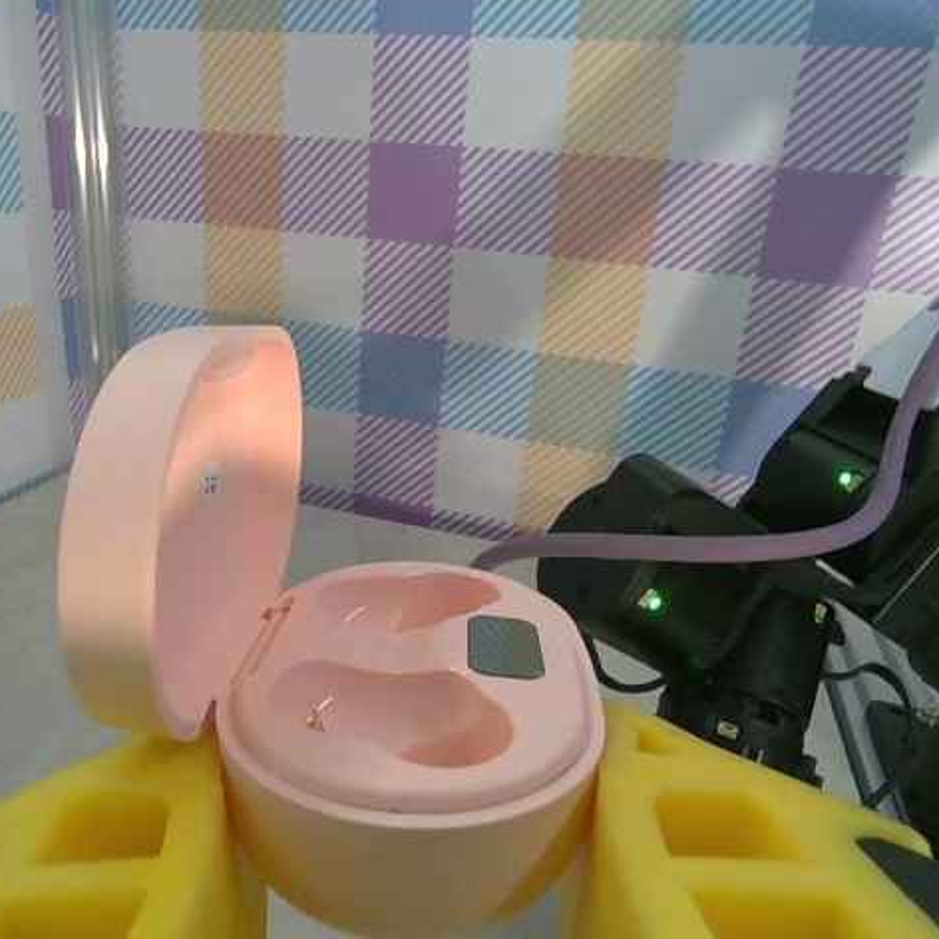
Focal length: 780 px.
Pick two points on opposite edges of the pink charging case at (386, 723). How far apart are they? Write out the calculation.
Physical size: about 5.7 cm
Edge pixels: (88, 423), (548, 886)
Size in pixels = sqrt((548 - 88)^2 + (886 - 423)^2) = 653 px
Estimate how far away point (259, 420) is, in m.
0.10
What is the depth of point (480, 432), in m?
0.78
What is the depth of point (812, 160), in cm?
62.1
